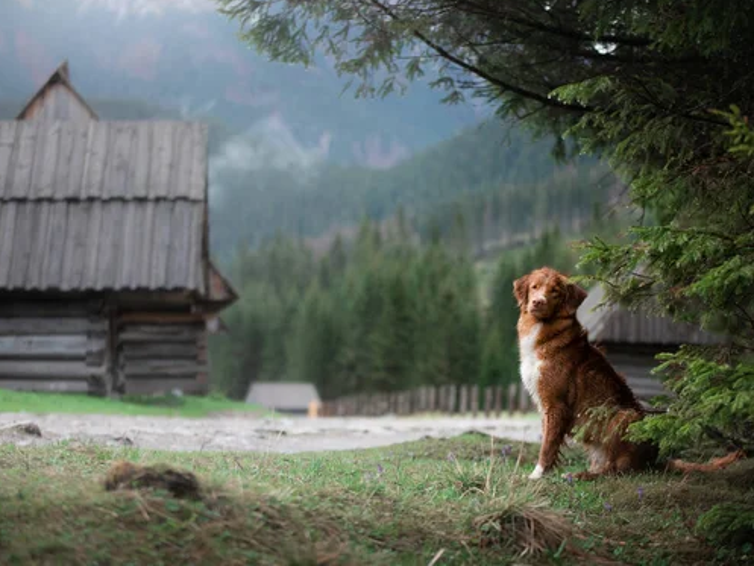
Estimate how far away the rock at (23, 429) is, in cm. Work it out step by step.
Edge pixels: (8, 427), (42, 434)
Physical size ≈ 34.2 cm
Apparent size = √((42 - 8)² + (434 - 427)²) = 35 px
Focal length ≈ 850 px
Depth = focal length × physical size / apparent size = 850 × 34.2 / 35 = 830.6 cm
